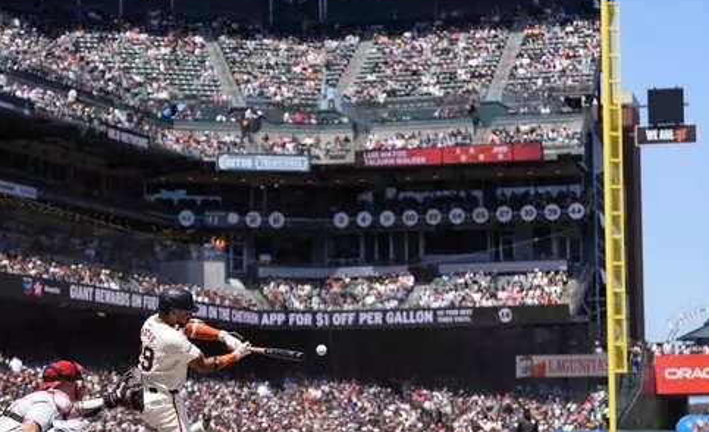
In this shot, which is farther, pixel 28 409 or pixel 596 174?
pixel 596 174

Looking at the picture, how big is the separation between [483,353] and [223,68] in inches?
754

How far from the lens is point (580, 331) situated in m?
59.9

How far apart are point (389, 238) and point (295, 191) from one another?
4.87 metres

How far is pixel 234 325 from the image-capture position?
5864cm

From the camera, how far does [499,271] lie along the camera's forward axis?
63792mm

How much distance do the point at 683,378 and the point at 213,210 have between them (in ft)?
72.3

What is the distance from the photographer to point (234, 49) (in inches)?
2785

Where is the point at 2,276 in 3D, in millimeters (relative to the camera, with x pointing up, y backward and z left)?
(-1967, -47133, 11366)

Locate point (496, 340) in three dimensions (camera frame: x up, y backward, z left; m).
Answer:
(-5.23, -60.86, -6.00)

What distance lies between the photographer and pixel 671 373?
57.3 m

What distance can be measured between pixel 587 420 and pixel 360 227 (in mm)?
15319

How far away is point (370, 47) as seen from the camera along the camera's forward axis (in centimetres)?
7134

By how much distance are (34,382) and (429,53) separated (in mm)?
30733

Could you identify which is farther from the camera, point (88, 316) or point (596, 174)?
point (596, 174)

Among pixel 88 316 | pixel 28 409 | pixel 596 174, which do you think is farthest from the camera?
pixel 596 174

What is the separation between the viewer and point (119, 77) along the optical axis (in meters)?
65.8

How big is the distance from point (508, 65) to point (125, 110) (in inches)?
724

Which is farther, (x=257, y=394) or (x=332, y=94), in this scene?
(x=332, y=94)

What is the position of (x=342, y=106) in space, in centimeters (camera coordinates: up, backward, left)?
(501, -6644, 54)

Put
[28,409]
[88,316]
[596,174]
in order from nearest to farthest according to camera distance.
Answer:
[28,409], [88,316], [596,174]

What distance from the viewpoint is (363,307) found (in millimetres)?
60636

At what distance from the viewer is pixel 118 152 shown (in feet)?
195
